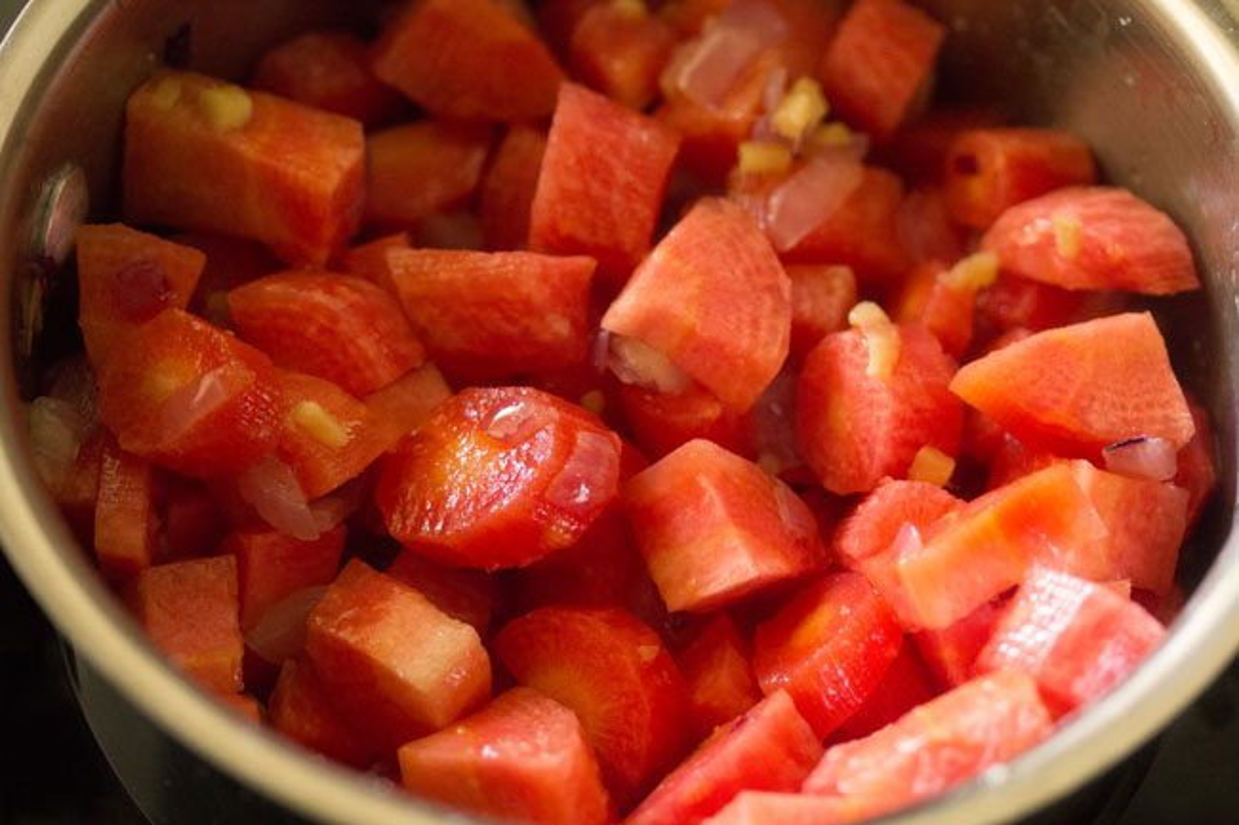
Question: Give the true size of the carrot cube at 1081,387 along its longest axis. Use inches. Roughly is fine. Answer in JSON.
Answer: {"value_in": 1}

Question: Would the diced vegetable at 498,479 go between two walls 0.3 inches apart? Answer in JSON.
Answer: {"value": false}

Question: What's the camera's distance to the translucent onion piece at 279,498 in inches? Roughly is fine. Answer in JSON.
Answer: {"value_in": 11}

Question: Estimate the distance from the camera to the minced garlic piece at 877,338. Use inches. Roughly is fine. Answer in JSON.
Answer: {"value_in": 12}

